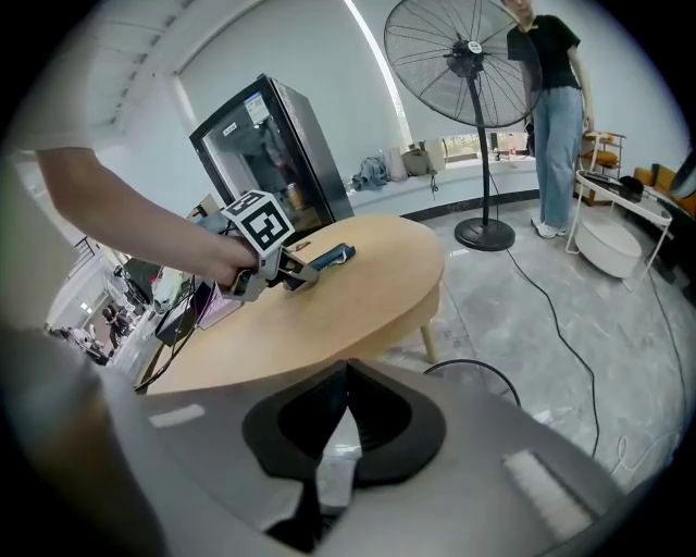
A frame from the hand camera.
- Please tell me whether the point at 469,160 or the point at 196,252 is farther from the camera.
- The point at 469,160
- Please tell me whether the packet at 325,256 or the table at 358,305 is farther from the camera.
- The packet
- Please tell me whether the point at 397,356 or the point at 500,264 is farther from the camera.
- The point at 500,264
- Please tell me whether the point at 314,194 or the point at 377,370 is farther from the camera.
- The point at 314,194
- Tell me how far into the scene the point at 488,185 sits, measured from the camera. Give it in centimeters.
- 70.5 cm
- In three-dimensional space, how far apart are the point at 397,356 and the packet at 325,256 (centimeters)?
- 49.2 cm
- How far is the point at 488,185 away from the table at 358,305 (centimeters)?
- 109.3 cm
